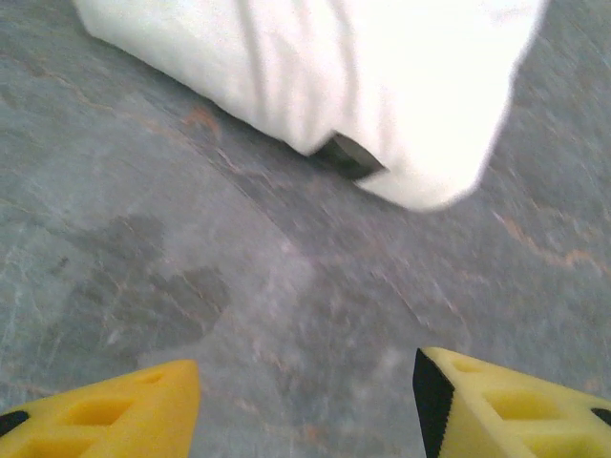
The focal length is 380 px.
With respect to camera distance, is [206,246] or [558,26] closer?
[206,246]

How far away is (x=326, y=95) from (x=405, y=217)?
0.354 feet

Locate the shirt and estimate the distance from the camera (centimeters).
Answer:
(315, 67), 16.0 centimeters

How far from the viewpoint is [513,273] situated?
0.284 m

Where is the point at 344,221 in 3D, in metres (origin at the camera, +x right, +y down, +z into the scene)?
(0.026, -0.005, 0.223)

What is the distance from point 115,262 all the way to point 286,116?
104 millimetres

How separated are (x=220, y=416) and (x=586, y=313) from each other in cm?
31.8

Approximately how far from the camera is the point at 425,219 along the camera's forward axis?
0.249 meters

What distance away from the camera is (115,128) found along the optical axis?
174 mm

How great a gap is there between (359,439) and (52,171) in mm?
217

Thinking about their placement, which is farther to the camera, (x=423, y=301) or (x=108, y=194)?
(x=423, y=301)

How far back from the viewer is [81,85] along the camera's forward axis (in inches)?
6.63

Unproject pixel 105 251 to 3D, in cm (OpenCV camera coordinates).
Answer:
(-8.9, 1.0, 17.1)

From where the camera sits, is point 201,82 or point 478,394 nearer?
point 478,394

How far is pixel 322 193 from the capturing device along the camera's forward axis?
21.8 centimetres

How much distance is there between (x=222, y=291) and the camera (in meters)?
0.192

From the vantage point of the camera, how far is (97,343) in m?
0.168

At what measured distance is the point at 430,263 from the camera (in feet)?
0.819
